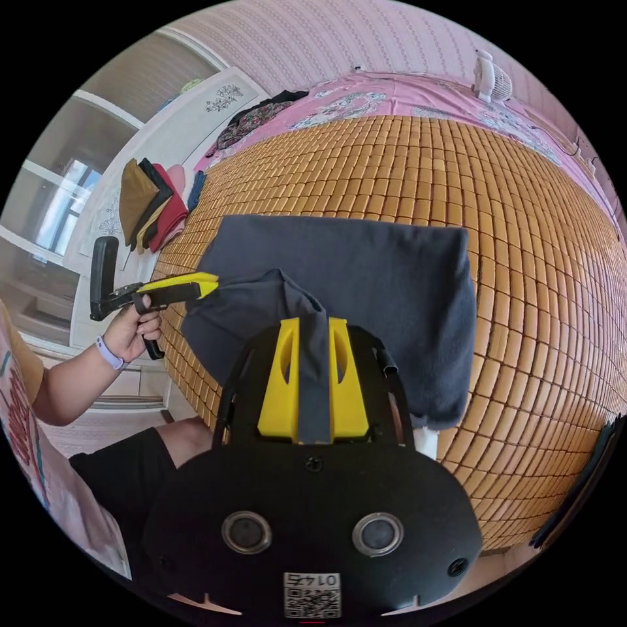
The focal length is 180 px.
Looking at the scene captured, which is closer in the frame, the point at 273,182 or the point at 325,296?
the point at 325,296

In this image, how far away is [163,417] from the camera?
132.4cm

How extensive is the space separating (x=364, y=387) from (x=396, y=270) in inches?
7.09

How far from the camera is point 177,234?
59.3 cm

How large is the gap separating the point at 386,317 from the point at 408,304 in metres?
0.03

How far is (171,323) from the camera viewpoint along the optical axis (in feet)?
1.44

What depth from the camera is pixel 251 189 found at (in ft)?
1.38

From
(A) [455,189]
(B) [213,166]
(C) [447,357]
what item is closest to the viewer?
(C) [447,357]

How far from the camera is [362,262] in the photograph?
0.754 feet

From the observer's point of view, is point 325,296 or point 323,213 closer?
point 325,296

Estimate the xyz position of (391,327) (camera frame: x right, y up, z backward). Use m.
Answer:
(0.087, -0.010, -0.198)

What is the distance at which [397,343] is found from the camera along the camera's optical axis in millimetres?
191

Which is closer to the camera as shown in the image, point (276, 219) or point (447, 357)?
point (447, 357)

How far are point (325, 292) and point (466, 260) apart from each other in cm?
18.6

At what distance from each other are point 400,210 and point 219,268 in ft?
1.16

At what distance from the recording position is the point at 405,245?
8.16 inches

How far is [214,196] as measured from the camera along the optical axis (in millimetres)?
522

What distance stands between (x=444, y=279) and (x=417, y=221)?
0.11 meters

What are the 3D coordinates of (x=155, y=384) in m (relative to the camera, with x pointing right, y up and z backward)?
(-1.813, -0.744, -1.536)

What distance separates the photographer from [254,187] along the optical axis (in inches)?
16.65

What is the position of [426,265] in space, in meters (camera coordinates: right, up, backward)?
(0.134, 0.064, -0.192)

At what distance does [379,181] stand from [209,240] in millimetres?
450

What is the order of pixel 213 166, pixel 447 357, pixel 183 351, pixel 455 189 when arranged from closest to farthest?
pixel 447 357
pixel 455 189
pixel 183 351
pixel 213 166
